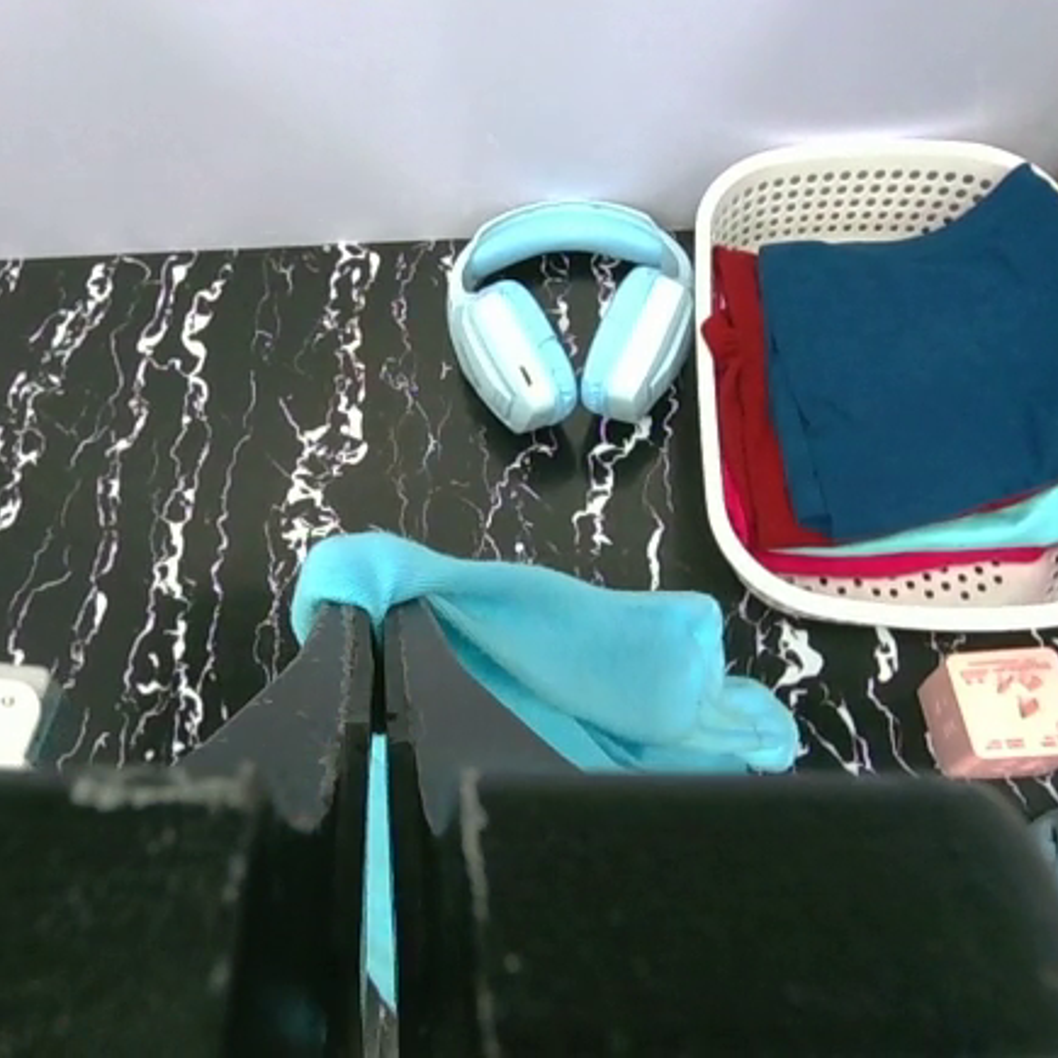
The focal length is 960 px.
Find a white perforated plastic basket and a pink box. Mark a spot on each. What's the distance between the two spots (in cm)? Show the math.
White perforated plastic basket: pixel (884, 188), depth: about 69.0 cm
Pink box: pixel (1003, 718), depth: about 52.0 cm
Gap in the image plane: about 34.6 cm
Depth gap = 69.0 - 52.0 = 17.0 cm
Straight-line distance = sqrt(gap in the image plane^2 + depth gap^2) = sqrt(34.6^2 + 17.0^2) = 38.6 cm
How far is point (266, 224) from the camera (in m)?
0.82
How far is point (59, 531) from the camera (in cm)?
75.4
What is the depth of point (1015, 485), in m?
0.56
